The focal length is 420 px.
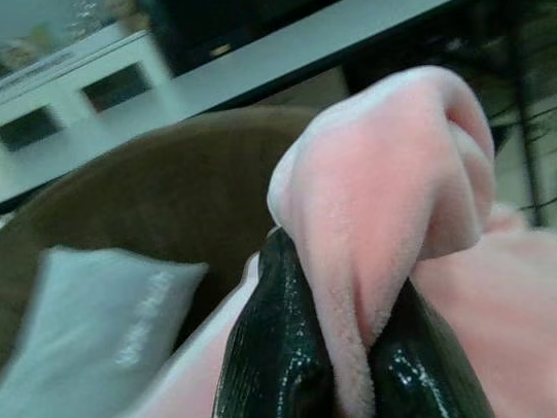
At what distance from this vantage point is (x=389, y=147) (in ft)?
0.210

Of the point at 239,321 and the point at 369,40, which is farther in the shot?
the point at 369,40

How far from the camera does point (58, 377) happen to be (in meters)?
0.552

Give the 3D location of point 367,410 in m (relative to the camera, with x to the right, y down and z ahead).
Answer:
(0.012, 0.028, 0.057)

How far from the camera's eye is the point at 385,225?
0.060m

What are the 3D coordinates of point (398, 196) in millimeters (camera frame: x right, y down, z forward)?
(18, -2, 61)

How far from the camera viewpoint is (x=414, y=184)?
2.40 inches

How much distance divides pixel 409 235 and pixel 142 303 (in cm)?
63.2

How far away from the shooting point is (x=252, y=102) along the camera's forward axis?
83.9 centimetres

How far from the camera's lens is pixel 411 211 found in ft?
0.198

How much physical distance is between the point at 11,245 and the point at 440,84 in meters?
0.873

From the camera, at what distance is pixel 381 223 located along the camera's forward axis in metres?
0.060

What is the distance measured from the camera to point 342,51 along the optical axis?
31.40 inches

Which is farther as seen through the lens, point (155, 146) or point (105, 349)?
point (155, 146)

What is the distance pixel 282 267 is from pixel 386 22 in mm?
869

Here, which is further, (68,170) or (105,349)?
(68,170)

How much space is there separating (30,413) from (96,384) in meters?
0.078

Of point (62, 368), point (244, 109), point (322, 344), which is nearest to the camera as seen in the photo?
point (322, 344)

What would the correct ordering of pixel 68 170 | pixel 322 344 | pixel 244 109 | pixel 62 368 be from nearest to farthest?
1. pixel 322 344
2. pixel 62 368
3. pixel 244 109
4. pixel 68 170

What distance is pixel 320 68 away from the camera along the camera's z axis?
0.809 m

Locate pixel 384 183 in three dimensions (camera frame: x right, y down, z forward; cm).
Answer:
(1.6, -0.4, 6.2)
